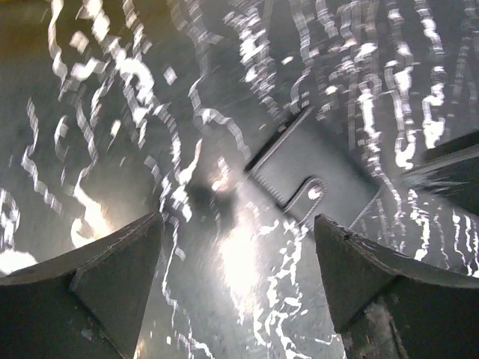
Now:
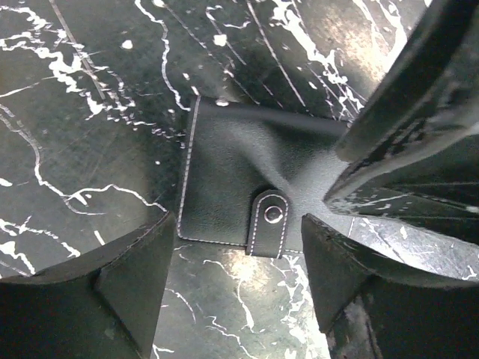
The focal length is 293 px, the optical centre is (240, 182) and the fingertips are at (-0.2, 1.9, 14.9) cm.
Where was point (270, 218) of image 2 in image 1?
[311, 195]
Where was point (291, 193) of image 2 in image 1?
[330, 185]
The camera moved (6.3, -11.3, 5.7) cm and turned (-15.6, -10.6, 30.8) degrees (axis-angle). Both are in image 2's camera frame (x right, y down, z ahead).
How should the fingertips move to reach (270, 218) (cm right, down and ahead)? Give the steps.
Same point in image 1: (311, 195)
Lens distortion: small
Corrected for the turn = (311, 195) rotated by (15.6, 10.6, -30.8) degrees = (348, 57)
Shift in y = 57 - 218 = -161 px
Pixels from centre = 57 - 182 = -125 px
Depth = (focal length * move down - pixels from centre * move ahead) / shift = (293 * (-11.3) - (-125) * 5.7) / (-161) = (-3310.9 - (-712.5)) / (-161) = -2598.4 / (-161) = 16.1 cm
Right of the camera = (x - centre x) * depth / focal length = (270 - 240) * 16.1 / 293 = 1.6 cm
Down from the camera = (y - centre y) * depth / focal length = (218 - 182) * 16.1 / 293 = 2.0 cm
From the fingertips = (right, down, depth) - fingertips = (1.6, 2.0, 16.1) - (-0.2, 1.9, 14.9) = (1.8, 0.1, 1.2) cm
Between the fingers? maybe
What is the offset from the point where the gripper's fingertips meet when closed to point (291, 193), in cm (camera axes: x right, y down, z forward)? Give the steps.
Same point in image 1: (330, 185)
Lens distortion: small
Corrected for the turn = (330, 185) rotated by (15.6, 10.6, -30.8) degrees = (363, 34)
Shift in y = 34 - 193 = -159 px
Pixels from centre = 34 - 182 = -148 px
Depth = (focal length * move down - pixels from centre * move ahead) / shift = (293 * (-11.3) - (-148) * 5.7) / (-159) = (-3310.9 - (-843.6)) / (-159) = -2467.3 / (-159) = 15.5 cm
Right of the camera = (x - centre x) * depth / focal length = (291 - 240) * 15.5 / 293 = 2.7 cm
Down from the camera = (y - centre y) * depth / focal length = (193 - 182) * 15.5 / 293 = 0.6 cm
From the fingertips = (right, down, depth) - fingertips = (2.7, 0.6, 15.5) - (-0.2, 1.9, 14.9) = (2.9, -1.3, 0.6) cm
Between the fingers? maybe
